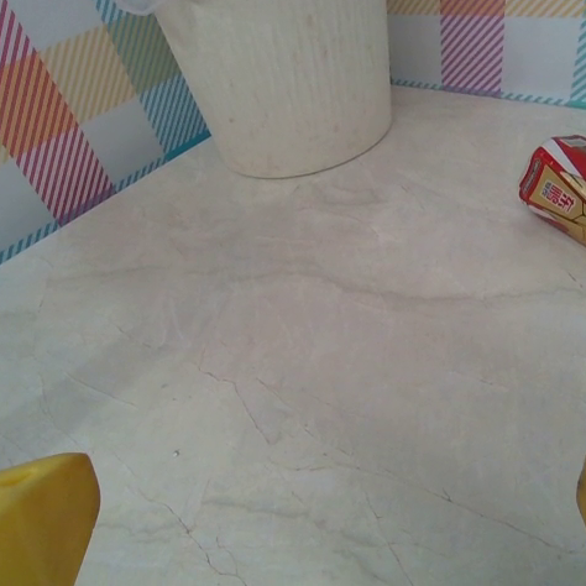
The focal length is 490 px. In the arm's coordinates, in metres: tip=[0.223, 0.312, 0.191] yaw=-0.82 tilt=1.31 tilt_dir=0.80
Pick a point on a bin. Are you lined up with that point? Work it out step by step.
Bin: pixel (292, 83)
Spot straight below the gripper: below the image
Gap right in the image: about -0.049 m
Gap up in the image: about 0.438 m
Image right, in the arm's axes = (cos(yaw), sin(yaw)) = (cos(-0.82), sin(-0.82)) = (0.682, -0.731)
Image up, in the arm's axes = (-sin(yaw), cos(yaw)) = (0.731, 0.682)
Move = gap right * image right + gap up * image up = -0.049 * (0.682, -0.731) + 0.438 * (0.731, 0.682) = (0.287, 0.335) m
Target = tip + move = (0.223, 0.312) + (0.287, 0.335) = (0.510, 0.647) m
Length of the move = sqrt(0.287^2 + 0.335^2) = 0.441 m
Lined up (within 0.02 m)? 0.441 >= 0.02, so no
